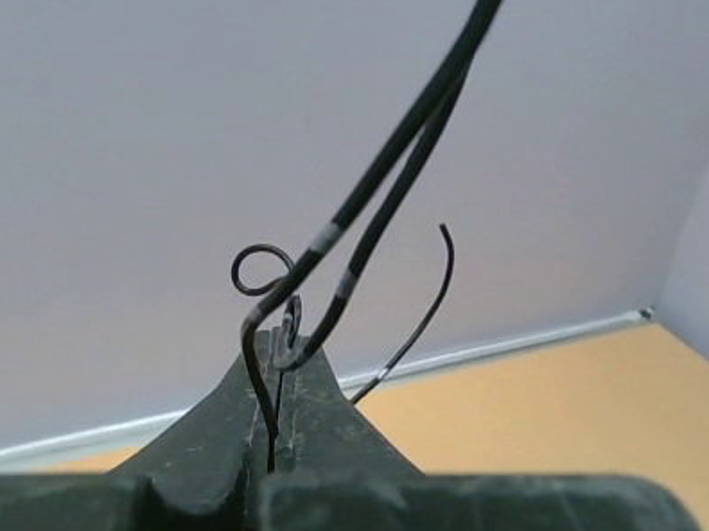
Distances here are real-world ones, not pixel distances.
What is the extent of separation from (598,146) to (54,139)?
576 mm

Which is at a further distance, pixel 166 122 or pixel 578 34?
pixel 578 34

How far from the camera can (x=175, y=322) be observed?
2.314ft

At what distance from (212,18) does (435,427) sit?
477 mm

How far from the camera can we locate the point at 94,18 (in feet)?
1.741

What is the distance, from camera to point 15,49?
51.9 centimetres

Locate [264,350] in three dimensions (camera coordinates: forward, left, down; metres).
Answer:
(0.130, 0.017, 0.016)

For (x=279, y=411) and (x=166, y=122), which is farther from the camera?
(x=166, y=122)

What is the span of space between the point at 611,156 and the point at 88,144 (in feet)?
1.884

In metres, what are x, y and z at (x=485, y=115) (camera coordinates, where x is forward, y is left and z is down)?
(0.723, -0.132, -0.152)

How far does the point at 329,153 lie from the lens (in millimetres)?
675

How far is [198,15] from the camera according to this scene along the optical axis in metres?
0.560

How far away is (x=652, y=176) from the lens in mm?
869

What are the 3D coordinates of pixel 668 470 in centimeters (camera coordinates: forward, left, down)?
(74.5, -32.7, 21.4)

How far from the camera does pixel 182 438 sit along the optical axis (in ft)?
0.291

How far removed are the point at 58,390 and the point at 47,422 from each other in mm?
44

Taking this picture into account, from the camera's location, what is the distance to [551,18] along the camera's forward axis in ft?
2.279

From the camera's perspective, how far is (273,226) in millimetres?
693

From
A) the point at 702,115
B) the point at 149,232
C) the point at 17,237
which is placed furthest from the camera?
the point at 702,115

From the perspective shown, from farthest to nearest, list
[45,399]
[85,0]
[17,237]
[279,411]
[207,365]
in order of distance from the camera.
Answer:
1. [207,365]
2. [45,399]
3. [17,237]
4. [85,0]
5. [279,411]

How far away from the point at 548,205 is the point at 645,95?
0.517 feet

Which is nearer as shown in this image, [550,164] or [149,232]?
[149,232]

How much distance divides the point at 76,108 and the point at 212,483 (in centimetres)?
55.3
